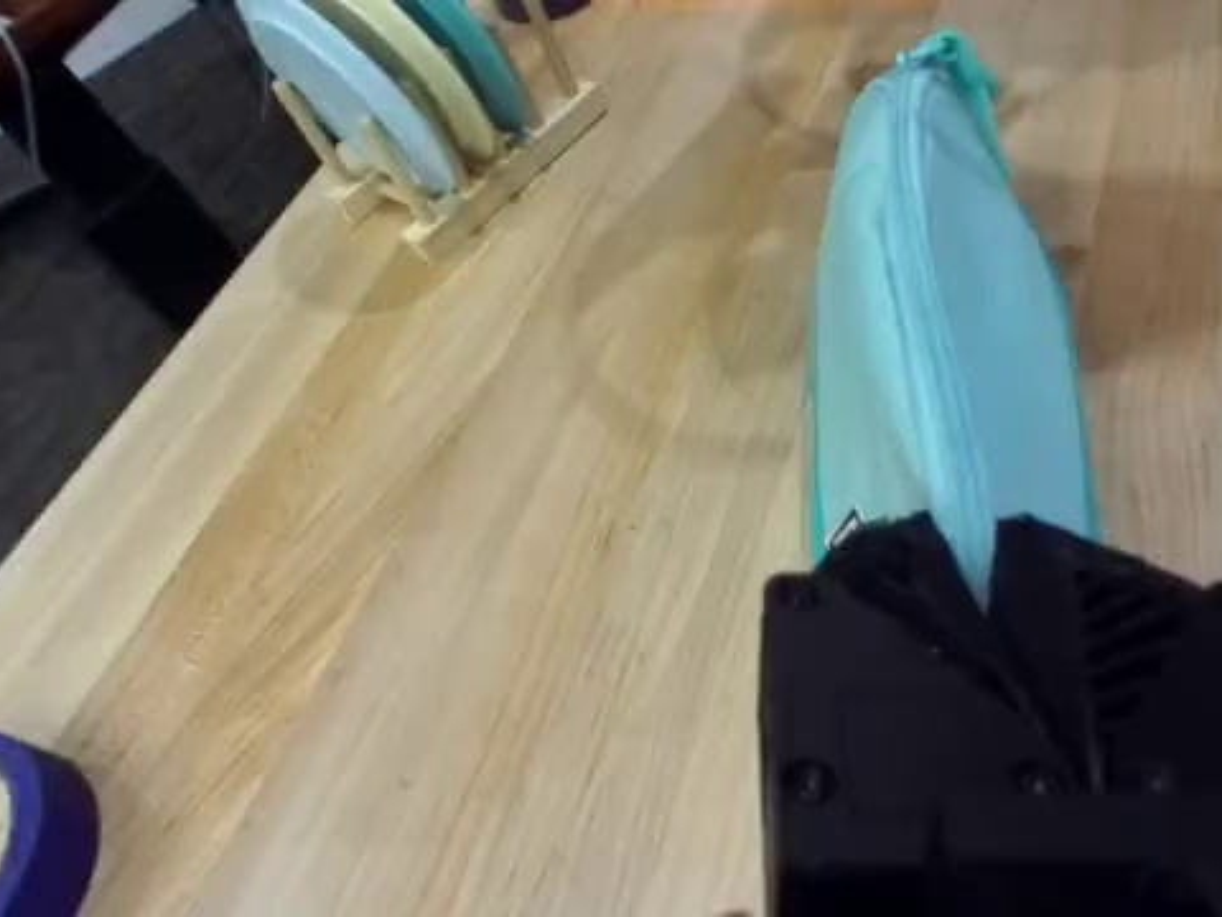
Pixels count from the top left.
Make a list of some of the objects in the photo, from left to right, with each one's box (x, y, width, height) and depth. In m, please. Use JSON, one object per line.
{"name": "colored plate", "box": [239, 0, 222, 194], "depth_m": 0.378}
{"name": "wooden dish rack", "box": [272, 0, 336, 260], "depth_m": 0.430}
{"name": "colored plate", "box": [313, 0, 189, 160], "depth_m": 0.382}
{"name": "colored plate", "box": [397, 0, 133, 132], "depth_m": 0.402}

